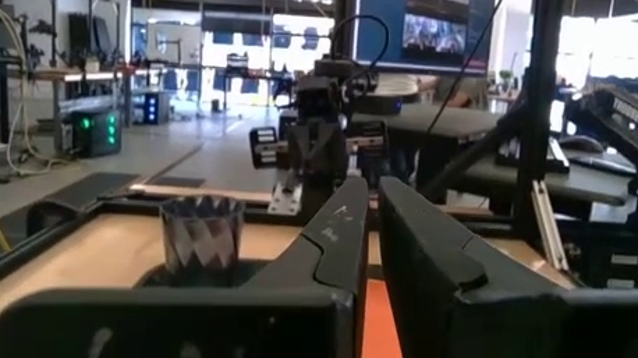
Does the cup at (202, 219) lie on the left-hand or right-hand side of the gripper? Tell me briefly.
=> Confirmed: left.
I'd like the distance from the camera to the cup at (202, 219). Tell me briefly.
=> Roughly 46.9 centimetres from the viewpoint.
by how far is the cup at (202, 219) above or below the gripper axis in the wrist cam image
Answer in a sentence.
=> Jog 19.6 centimetres down.
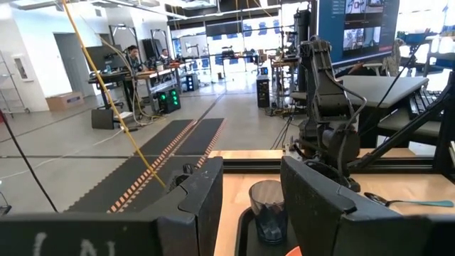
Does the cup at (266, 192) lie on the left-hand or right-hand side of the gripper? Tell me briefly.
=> Confirmed: right.
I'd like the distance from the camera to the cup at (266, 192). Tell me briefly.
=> Roughly 50.9 centimetres from the viewpoint.
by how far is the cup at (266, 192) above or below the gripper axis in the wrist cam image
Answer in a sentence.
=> Jog 24.8 centimetres down.
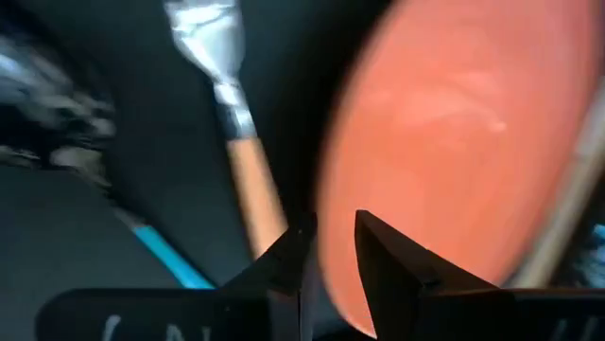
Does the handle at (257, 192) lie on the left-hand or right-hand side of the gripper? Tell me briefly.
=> Confirmed: left.
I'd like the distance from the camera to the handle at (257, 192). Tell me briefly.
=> Roughly 14.4 centimetres from the viewpoint.
